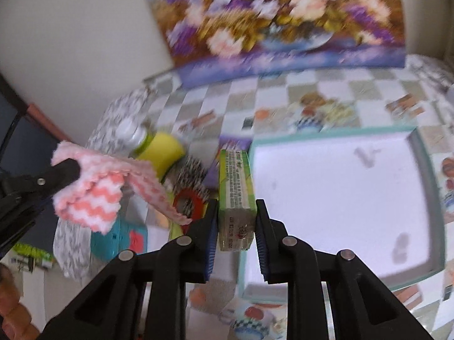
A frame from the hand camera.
Kindly provide the distance between the long green tissue pack seen at <238, 206> and the pink fluffy cloth seen at <88, 202>. Approx. 12.1 centimeters
How wide is the long green tissue pack, for grasping purposes? Approx. 2.0 centimeters
Which is further into the scene, the flower painting or the pink fluffy cloth? The flower painting
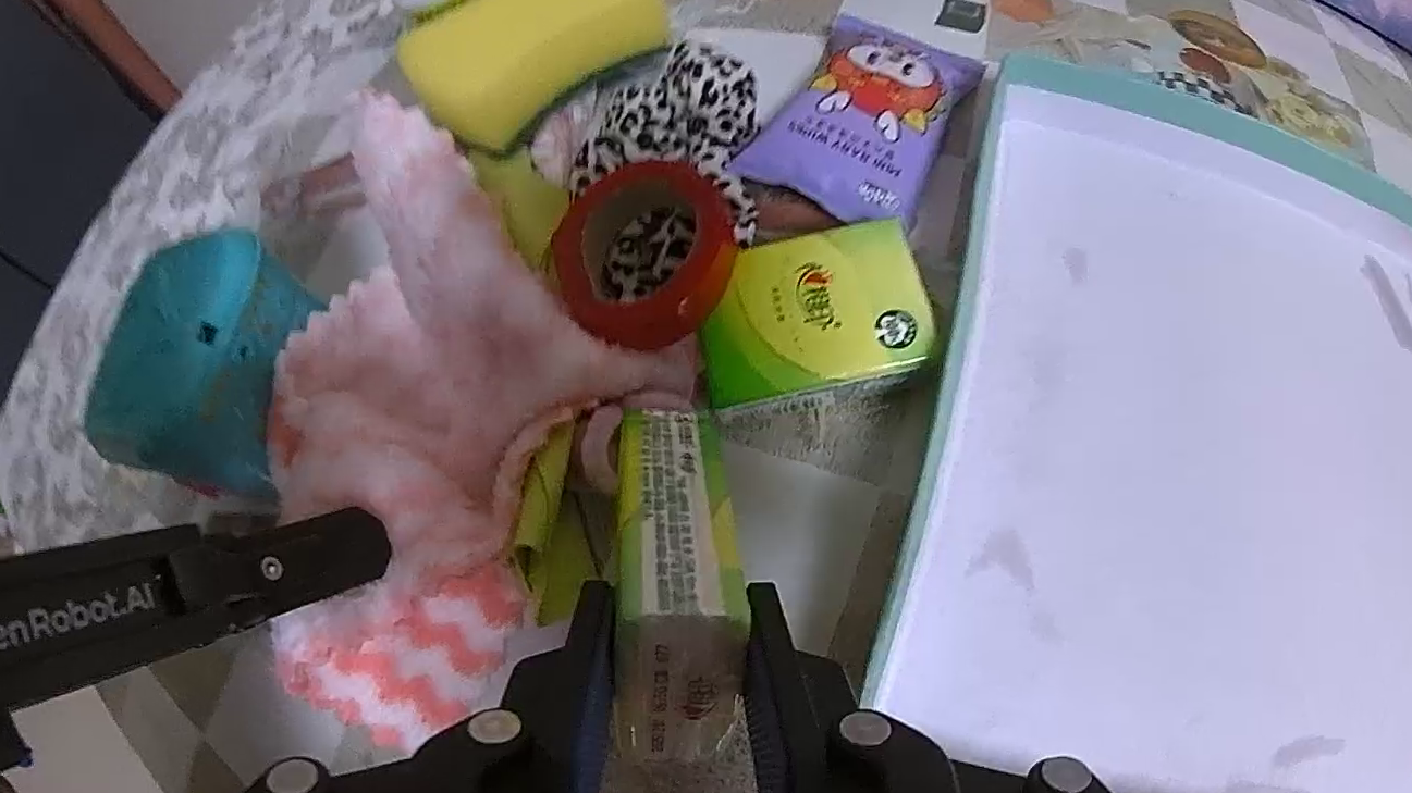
Kindly provide the distance between the long green tissue pack seen at <678, 603> and the pink fluffy cloth seen at <418, 397>. Approx. 10.5 centimeters
Which is further into the scene, the long green tissue pack or the pink fluffy cloth? The pink fluffy cloth
